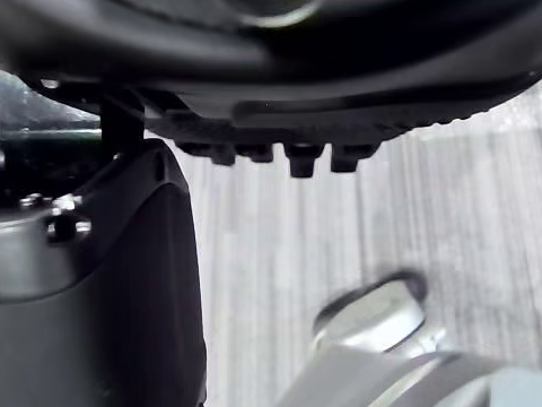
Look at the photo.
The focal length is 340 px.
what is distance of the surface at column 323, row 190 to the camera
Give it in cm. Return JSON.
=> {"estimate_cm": 63.0}
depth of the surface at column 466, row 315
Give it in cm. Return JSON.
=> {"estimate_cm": 56.1}
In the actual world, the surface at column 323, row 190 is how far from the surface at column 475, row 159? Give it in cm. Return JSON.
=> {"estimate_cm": 25.6}
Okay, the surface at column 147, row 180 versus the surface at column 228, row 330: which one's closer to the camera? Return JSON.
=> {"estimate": "surface at column 147, row 180"}
